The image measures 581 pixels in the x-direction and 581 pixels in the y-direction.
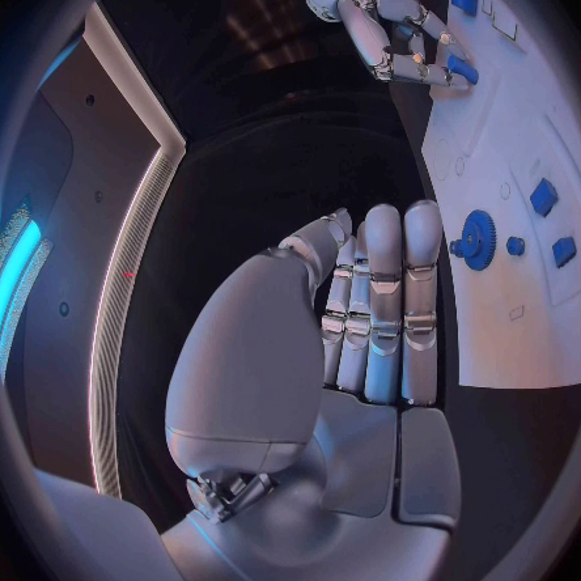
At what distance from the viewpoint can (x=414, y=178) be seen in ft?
1.609

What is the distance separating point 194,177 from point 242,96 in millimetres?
640

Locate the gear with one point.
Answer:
(478, 238)

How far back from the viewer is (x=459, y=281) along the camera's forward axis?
0.193 metres

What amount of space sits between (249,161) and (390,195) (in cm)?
71.3

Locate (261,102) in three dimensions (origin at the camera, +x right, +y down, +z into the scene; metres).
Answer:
(-0.242, -1.131, 1.040)

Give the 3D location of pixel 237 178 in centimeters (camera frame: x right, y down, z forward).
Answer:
(-28.0, -46.1, 82.8)

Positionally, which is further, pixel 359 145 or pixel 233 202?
pixel 233 202

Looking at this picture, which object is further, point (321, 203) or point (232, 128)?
point (232, 128)

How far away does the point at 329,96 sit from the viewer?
796mm

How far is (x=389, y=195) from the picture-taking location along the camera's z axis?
50.5 cm

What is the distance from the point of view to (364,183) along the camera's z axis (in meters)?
0.547

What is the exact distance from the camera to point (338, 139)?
2.151 ft

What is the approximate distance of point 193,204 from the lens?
0.940 m

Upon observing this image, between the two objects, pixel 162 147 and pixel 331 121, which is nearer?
pixel 331 121

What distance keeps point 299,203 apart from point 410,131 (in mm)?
420

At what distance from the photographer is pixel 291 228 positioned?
2.009 feet

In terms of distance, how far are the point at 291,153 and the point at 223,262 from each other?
499mm
